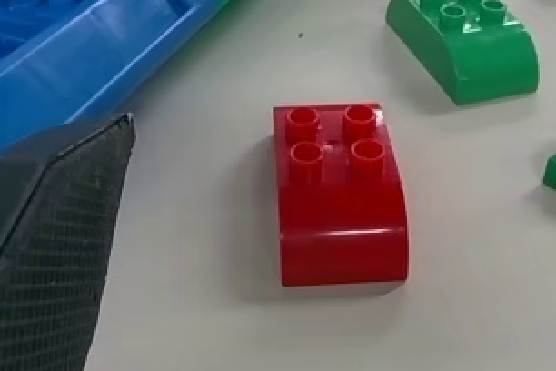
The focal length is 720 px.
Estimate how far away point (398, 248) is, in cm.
17.5
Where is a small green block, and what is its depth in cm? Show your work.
Position in the image: (464, 35)
Edges: (430, 72), (505, 8)
Span in pixels = sqrt((505 - 430)**2 + (72 - 8)**2) = 99 px
True span ~ 3.5 cm
Distance = focal length * true span / span in pixels = 720 * 3.5 / 99 = 25.5 cm
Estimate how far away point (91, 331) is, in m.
0.084
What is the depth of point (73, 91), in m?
0.191
